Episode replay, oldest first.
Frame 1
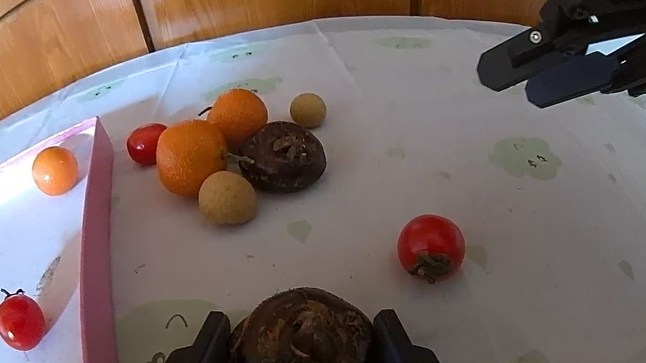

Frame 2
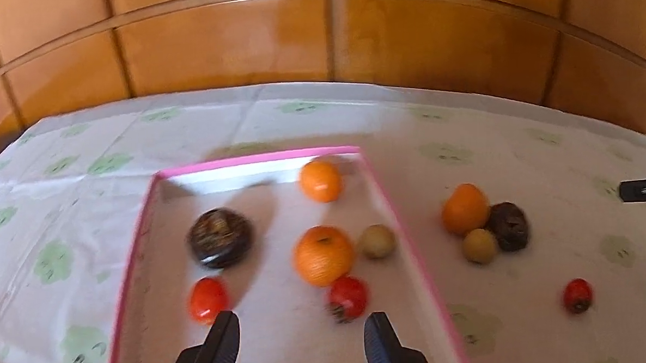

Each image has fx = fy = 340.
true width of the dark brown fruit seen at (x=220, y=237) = 0.047 meters.
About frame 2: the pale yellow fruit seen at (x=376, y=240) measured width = 0.027 meters.
